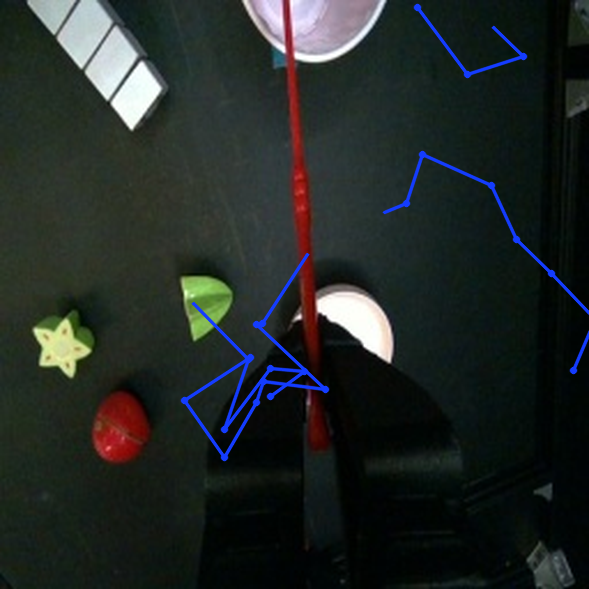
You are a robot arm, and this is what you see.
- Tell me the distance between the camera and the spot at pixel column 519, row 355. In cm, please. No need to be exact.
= 44
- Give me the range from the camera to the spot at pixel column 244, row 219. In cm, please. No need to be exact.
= 35
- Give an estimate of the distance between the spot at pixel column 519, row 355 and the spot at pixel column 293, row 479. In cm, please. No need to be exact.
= 46
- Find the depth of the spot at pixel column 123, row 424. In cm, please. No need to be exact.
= 35
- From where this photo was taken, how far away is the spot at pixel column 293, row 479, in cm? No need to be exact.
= 7
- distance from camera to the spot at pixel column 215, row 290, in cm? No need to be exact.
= 34
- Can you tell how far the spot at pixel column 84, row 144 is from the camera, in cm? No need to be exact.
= 31
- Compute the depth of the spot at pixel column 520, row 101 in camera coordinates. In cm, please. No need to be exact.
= 36
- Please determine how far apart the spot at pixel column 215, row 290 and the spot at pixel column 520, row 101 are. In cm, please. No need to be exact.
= 33
